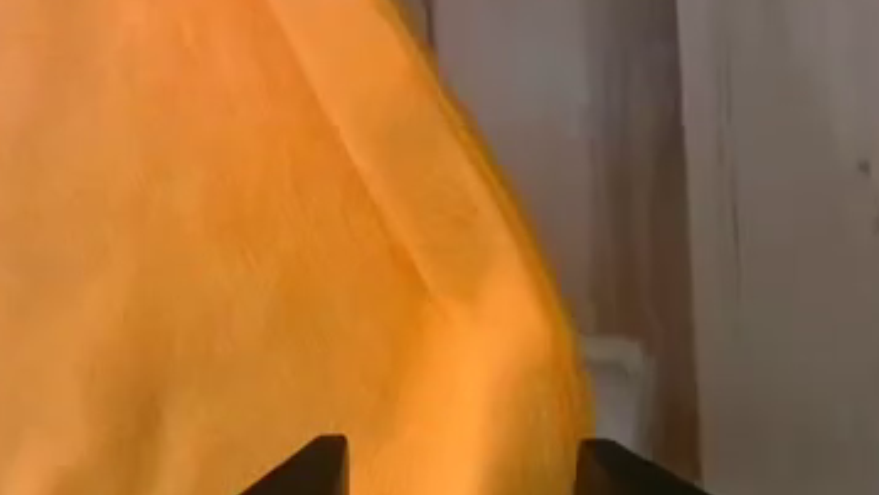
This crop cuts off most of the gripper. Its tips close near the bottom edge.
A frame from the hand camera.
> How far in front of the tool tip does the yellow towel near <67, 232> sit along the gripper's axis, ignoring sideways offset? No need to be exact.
roughly 6 cm
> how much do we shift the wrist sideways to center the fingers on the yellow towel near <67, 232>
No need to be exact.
left 8 cm
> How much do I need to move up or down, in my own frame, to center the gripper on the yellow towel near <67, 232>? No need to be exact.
up 2 cm
